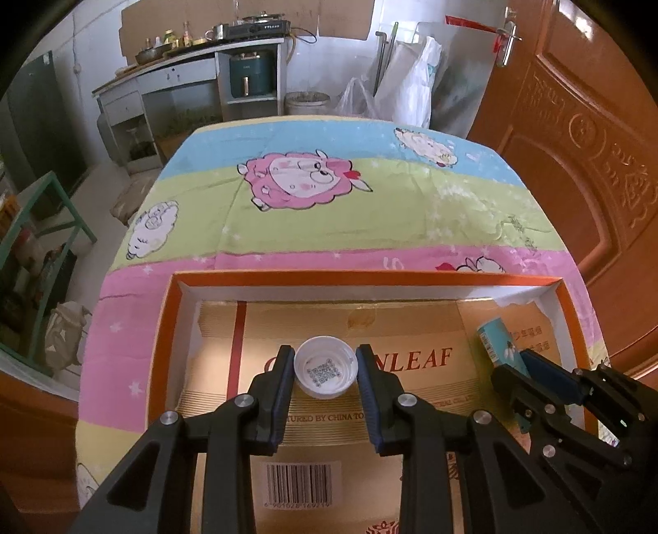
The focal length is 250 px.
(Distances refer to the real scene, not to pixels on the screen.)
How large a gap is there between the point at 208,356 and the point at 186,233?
0.112 meters

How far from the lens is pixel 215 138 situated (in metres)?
0.281

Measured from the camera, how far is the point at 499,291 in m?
0.159

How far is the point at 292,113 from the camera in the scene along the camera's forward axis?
1245 mm

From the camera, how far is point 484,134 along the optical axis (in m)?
0.608

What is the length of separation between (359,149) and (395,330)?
8.91 inches

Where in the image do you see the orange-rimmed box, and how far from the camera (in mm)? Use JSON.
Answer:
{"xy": [371, 275], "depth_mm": 139}

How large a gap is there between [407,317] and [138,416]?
7.33 inches

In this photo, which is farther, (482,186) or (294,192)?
(482,186)

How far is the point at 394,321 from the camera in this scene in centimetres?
15.5

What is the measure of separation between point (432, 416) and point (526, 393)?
0.082 meters

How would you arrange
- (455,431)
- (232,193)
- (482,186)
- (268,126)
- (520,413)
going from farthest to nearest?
(268,126) > (482,186) > (232,193) > (520,413) > (455,431)

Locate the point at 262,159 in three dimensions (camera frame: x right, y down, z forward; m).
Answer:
(-0.071, -0.142, 0.248)

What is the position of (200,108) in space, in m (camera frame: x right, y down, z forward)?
(-0.833, -1.175, 1.188)

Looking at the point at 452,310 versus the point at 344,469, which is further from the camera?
the point at 452,310

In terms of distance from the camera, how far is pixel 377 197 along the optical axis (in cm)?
22.2

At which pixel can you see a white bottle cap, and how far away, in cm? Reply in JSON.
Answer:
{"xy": [324, 372], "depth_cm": 11.3}

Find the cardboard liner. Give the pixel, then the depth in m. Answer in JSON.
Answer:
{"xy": [423, 324], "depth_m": 0.155}

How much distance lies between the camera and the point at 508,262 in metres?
0.197

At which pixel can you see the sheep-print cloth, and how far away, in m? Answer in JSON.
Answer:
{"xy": [337, 213], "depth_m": 0.207}

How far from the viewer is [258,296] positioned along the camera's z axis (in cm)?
15.0
